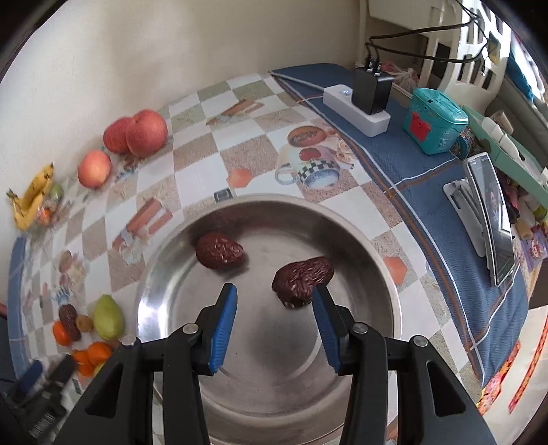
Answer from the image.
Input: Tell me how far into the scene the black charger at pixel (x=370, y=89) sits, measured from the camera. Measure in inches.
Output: 8.2 in
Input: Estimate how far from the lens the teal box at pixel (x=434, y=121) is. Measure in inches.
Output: 7.6 in
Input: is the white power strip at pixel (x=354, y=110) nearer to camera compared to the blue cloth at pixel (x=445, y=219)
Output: No
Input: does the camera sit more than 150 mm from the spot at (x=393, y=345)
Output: No
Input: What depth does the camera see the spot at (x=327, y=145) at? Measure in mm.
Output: 244 mm
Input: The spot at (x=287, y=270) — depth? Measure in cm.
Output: 16.9 cm
